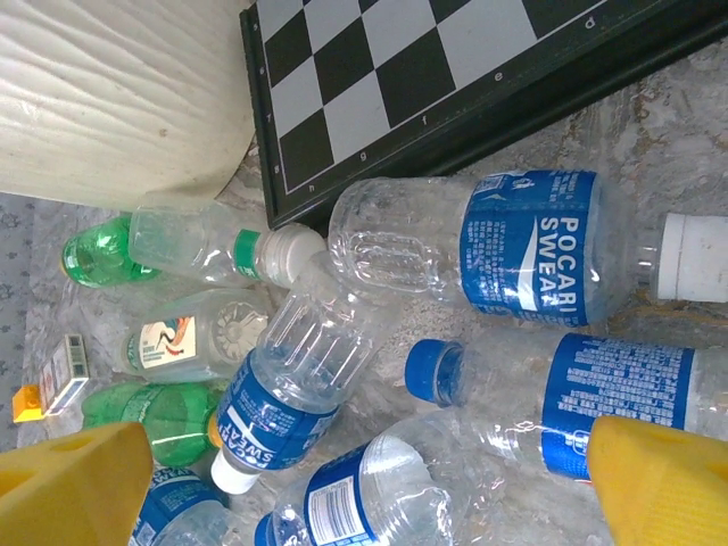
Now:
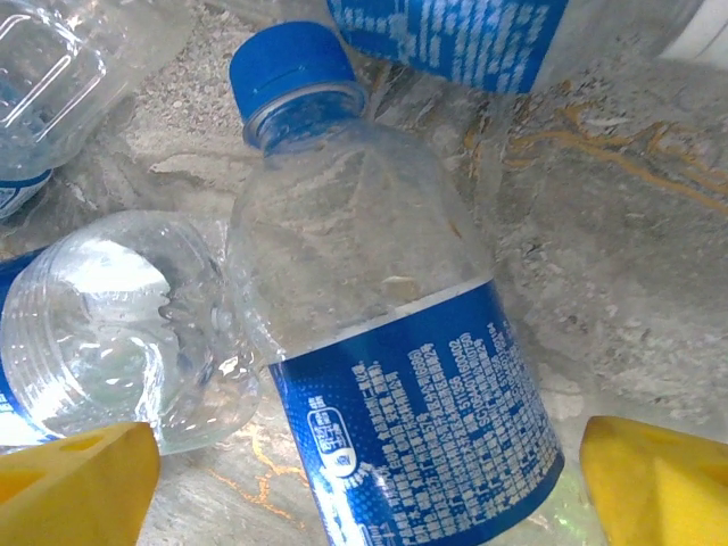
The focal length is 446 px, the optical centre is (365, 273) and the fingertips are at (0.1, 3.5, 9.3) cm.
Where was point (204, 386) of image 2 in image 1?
[469, 515]
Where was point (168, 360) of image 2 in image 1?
[452, 497]
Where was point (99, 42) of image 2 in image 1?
[368, 334]
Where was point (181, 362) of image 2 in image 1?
[457, 499]
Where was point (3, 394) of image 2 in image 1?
[366, 531]
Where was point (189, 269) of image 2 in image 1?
[445, 446]
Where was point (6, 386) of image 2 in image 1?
[368, 526]
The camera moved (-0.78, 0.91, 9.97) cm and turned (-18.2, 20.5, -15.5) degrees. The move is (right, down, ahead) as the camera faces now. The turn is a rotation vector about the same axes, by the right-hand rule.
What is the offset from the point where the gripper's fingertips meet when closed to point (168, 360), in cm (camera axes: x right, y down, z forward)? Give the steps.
Match in image 1: (452, 497)
Lens distortion: small
With the camera's turn undone = (452, 497) rotated by (18.2, -20.5, 15.5) degrees = (251, 334)
Disparity in x = 251 - 168 = 83 px
Pixels from centre = 251 - 365 = -114 px
Depth = (focal length × move right - pixels from centre × move ahead) / disparity = (446 × (-0.78) - (-114) × 9.97) / 83 = (-347.88 - (-1136.58)) / 83 = 788.7 / 83 = 9.5 cm
Right of the camera = (x - centre x) × depth / focal length = (168 - 365) × 9.5 / 446 = -4.2 cm
Down from the camera = (y - centre y) × depth / focal length = (360 - 273) × 9.5 / 446 = 1.9 cm
Offset = (right, down, depth) - fingertips = (-4.2, 1.9, 9.5) - (0.1, 3.5, 9.3) = (-4.3, -1.6, 0.2) cm
If I closed now, would that point be between the fingertips? maybe
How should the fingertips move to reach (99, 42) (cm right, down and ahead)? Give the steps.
Match in image 1: (368, 334)
Lens distortion: small
With the camera's turn undone = (368, 334) rotated by (18.2, -20.5, 15.5) degrees = (204, 166)
Disparity in y = 166 - 42 = 124 px
Pixels from centre = 166 - 273 = -107 px
Depth = (focal length × move down - pixels from centre × move ahead) / disparity = (446 × 0.91 - (-107) × 9.97) / 124 = (405.86 - (-1066.79)) / 124 = 1472.65 / 124 = 11.9 cm
Right of the camera ≈ -7.2 cm
Down from the camera ≈ -6.3 cm
Offset = (right, down, depth) - fingertips = (-7.2, -6.3, 11.9) - (0.1, 3.5, 9.3) = (-7.3, -9.8, 2.6) cm
If I closed now, would that point be between the fingertips? no
